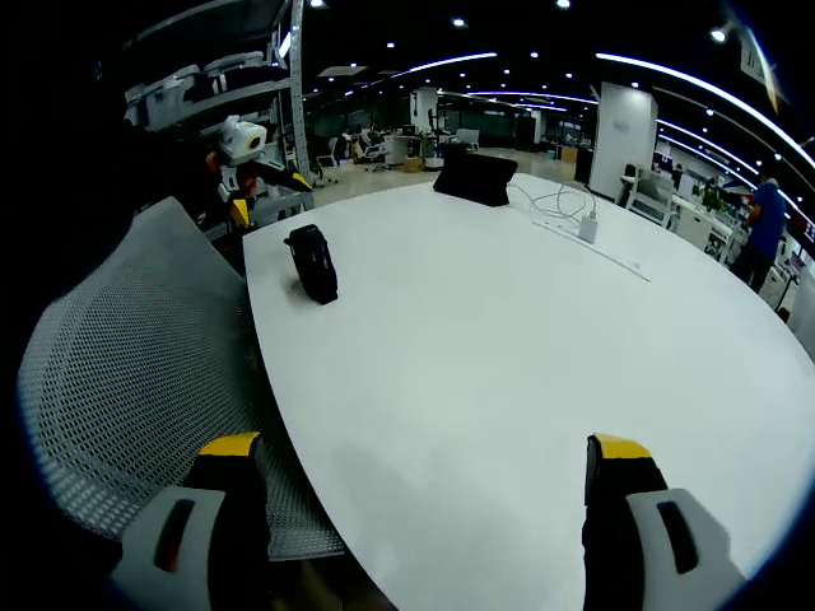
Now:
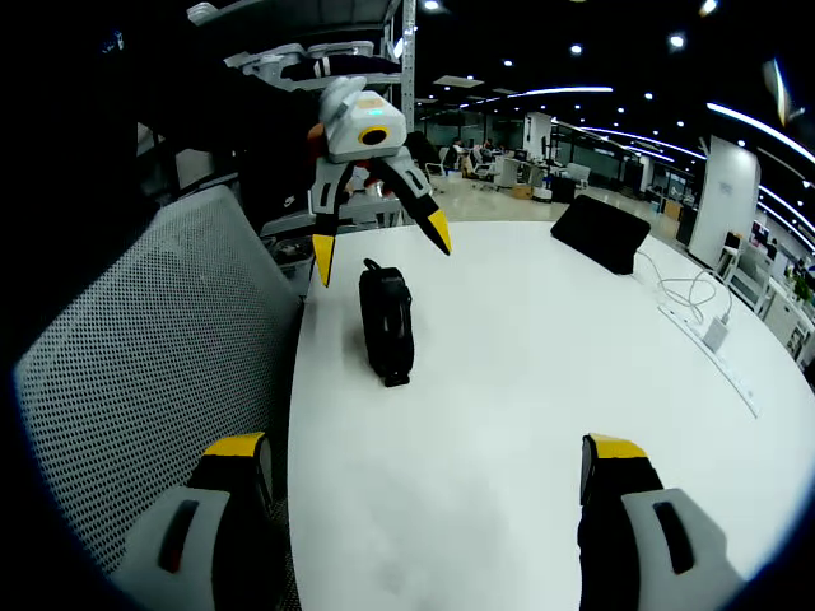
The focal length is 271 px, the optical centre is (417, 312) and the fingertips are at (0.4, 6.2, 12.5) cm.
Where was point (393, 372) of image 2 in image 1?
[324, 295]
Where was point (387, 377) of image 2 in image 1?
[321, 299]
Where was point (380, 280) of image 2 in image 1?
[304, 232]
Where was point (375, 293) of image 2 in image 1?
[301, 239]
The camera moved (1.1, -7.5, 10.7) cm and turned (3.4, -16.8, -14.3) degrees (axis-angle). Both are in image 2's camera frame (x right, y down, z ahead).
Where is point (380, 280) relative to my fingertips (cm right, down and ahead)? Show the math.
Same point in image 1: (304, 232)
Lens distortion: too large to triangulate
Estimated depth ≈ 24.1 cm
Right of the camera = (x - centre x) × depth / focal length = (380 - 417) × 24.1 / 271 = -3.3 cm
Down from the camera = (y - centre y) × depth / focal length = (280 - 312) × 24.1 / 271 = -2.8 cm
Offset = (right, down, depth) - fingertips = (-3.3, -2.8, 24.1) - (0.4, 6.2, 12.5) = (-3.7, -9.0, 11.6) cm
Is that point where the fingertips would close? no
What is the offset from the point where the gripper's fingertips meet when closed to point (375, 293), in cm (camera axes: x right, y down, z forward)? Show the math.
Same point in image 1: (301, 239)
Lens distortion: too large to triangulate
Estimated depth ≈ 23.6 cm
Right of the camera = (x - centre x) × depth / focal length = (375 - 417) × 23.6 / 271 = -3.7 cm
Down from the camera = (y - centre y) × depth / focal length = (293 - 312) × 23.6 / 271 = -1.7 cm
Offset = (right, down, depth) - fingertips = (-3.7, -1.7, 23.6) - (0.4, 6.2, 12.5) = (-4.1, -7.9, 11.1) cm
Is that point where the fingertips would close? no
